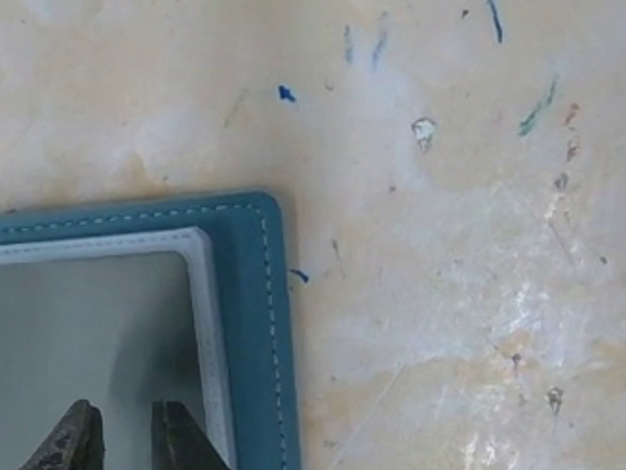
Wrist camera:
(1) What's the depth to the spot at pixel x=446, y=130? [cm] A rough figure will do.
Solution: 16cm
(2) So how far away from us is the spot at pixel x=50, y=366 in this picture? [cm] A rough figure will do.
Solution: 16cm
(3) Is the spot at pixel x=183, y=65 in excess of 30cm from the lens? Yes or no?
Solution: No
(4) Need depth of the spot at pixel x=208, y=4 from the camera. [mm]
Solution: 155mm
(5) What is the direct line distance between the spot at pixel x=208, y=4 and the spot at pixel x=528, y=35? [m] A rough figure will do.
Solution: 0.06m
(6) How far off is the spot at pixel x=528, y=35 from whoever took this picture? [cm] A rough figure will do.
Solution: 16cm
